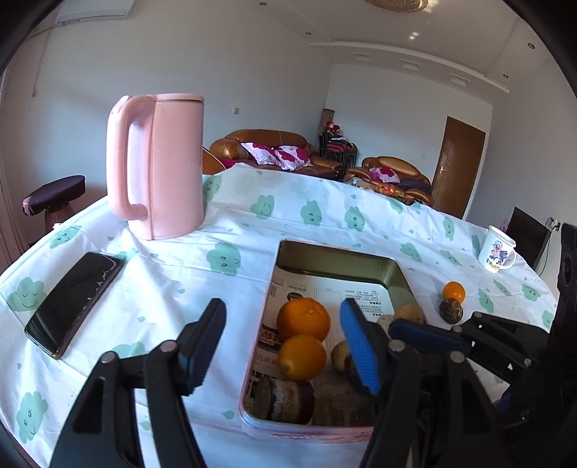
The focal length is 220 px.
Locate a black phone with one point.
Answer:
(74,302)

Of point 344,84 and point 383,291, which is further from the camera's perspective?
point 344,84

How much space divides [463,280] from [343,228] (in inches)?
10.49

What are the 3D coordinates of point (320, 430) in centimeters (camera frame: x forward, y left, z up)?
(8.3, -2.0, -9.5)

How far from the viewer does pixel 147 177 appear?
0.811ft

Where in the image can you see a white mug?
[496,248]

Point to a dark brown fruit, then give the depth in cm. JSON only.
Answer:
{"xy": [285, 398], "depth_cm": 10.6}

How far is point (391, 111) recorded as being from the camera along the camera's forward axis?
335.0cm

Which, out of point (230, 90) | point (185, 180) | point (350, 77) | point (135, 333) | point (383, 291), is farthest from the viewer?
point (350, 77)

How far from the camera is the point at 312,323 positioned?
167 millimetres

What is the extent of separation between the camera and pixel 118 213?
21.4 cm

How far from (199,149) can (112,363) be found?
0.318 m

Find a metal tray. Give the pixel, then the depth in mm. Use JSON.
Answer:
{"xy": [343, 257], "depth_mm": 258}

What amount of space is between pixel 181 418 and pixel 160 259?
249 millimetres

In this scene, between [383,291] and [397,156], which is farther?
[397,156]

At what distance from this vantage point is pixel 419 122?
10.318ft

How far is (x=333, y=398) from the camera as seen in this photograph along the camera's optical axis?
0.138m

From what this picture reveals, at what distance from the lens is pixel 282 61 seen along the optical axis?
2.591 m

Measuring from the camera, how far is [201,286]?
224 millimetres

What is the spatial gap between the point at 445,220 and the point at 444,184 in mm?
4095

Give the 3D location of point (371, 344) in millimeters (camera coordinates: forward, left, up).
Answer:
(77, -36, -40)

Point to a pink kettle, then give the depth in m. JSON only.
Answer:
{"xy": [159, 166], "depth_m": 0.251}
